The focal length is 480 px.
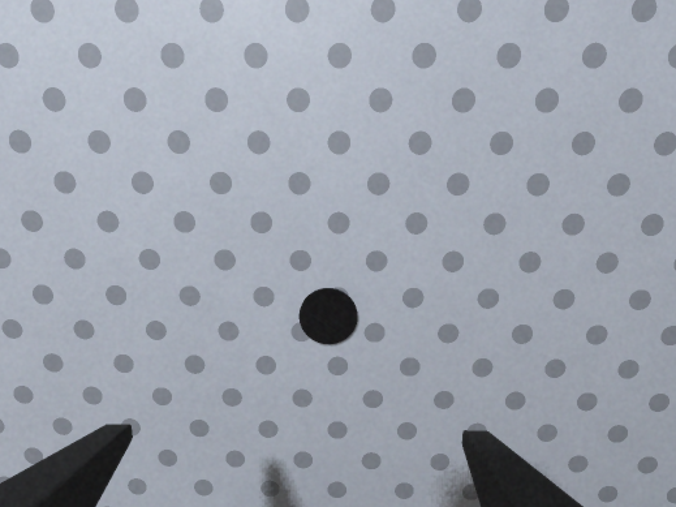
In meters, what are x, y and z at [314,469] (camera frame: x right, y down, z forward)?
(-0.011, 0.103, 0.224)

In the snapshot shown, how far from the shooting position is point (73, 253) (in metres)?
0.203

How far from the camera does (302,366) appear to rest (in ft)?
0.699

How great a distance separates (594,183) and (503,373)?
3.50 inches

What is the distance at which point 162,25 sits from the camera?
18.5 centimetres

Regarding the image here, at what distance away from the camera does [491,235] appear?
20.0 centimetres

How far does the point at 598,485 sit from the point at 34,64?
30.6 centimetres

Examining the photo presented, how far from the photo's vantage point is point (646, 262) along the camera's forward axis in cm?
20.2

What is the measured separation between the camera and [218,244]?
0.202m

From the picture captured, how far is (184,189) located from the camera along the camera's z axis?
197mm

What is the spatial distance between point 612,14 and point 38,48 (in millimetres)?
218

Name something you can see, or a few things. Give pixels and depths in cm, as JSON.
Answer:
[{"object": "coin", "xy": [328, 316], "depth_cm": 20.6}]

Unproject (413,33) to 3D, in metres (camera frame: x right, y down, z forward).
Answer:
(0.029, -0.083, 0.184)

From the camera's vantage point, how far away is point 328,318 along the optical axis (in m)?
0.206

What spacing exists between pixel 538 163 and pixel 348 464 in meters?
0.158
